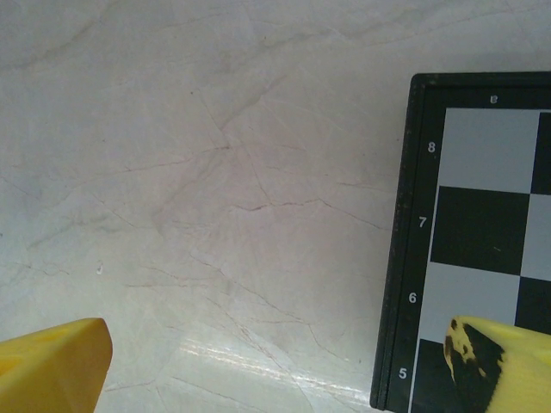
Is the gripper currently to the right of the checkerboard at <482, 216>, so that it must move left?
No
How far in the gripper's pointing direction does the checkerboard at <482, 216> lie beyond the fingertips, in m?
0.079
